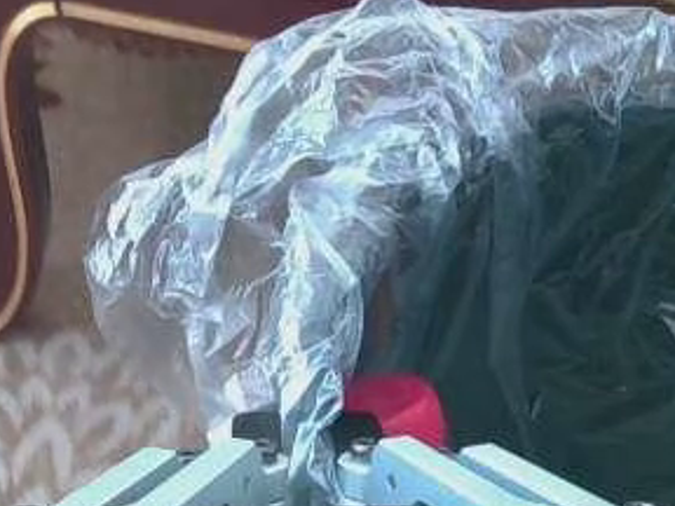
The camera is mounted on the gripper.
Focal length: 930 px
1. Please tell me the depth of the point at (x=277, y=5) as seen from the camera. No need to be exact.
Roughly 552 millimeters from the viewpoint.
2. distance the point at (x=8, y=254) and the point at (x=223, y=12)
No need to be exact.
roughly 255 millimeters
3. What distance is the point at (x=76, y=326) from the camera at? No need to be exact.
Maybe 767 millimeters.
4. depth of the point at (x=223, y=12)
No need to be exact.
I'd say 553 millimeters.
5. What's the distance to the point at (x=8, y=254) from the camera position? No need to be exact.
Estimated at 665 millimeters.
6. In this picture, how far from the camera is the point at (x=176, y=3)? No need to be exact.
Close to 545 millimeters.
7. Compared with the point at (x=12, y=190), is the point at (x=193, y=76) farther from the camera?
Yes.
